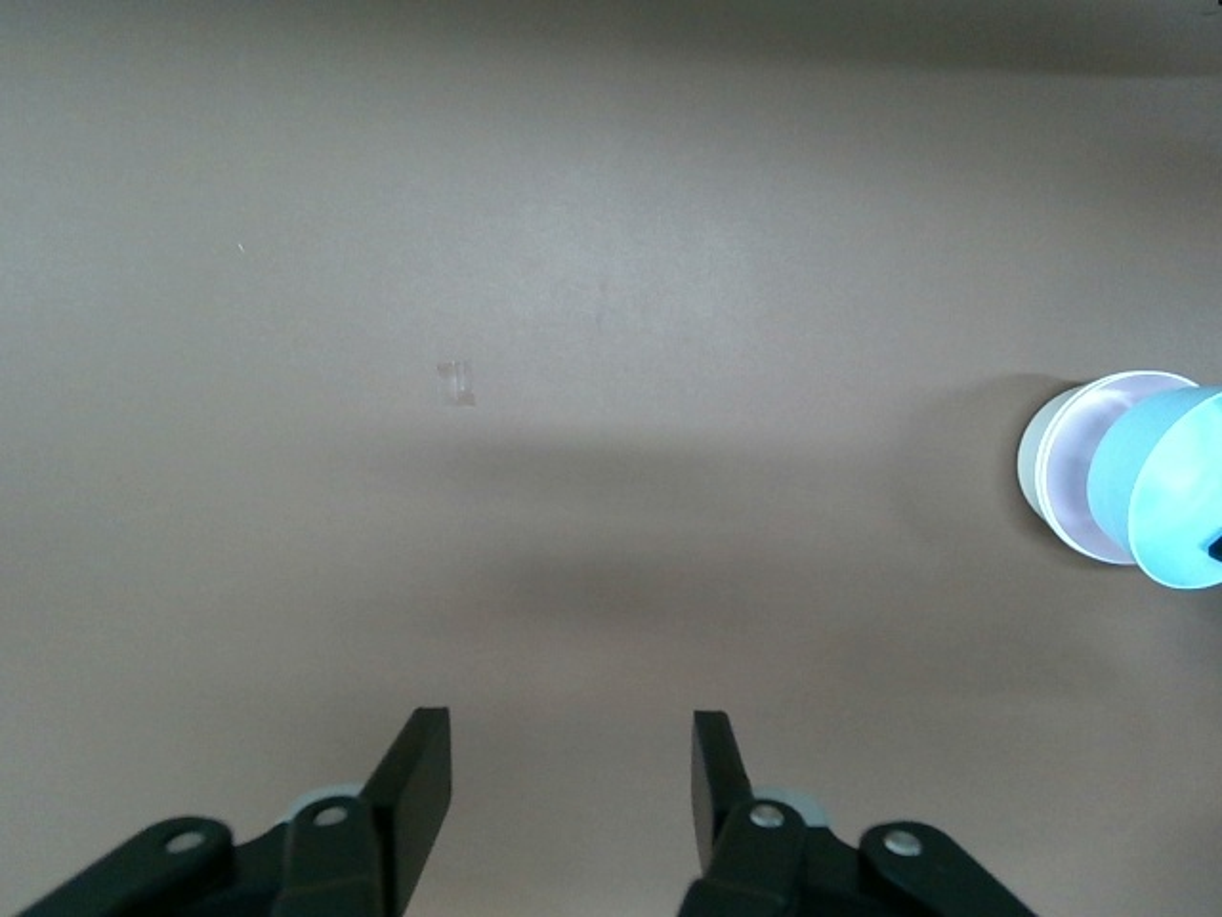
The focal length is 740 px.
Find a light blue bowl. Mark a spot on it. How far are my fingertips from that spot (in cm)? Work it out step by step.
Where the fingertips would meet: pixel (570, 746), depth ≈ 16.4 cm
Light blue bowl: pixel (1156, 467), depth ≈ 38.2 cm
Ahead = object depth − fingertip depth = 38.2 − 16.4 = 21.8 cm
Right of the fingertips ≈ 29.1 cm
Down from the fingertips ≈ -6.2 cm
Total distance = √(ahead² + right² + down²) = √(21.8² + 29.1² + (-6.2)²) = 36.9 cm
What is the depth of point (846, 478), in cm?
49.5
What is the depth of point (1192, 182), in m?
0.47
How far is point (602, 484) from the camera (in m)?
0.49
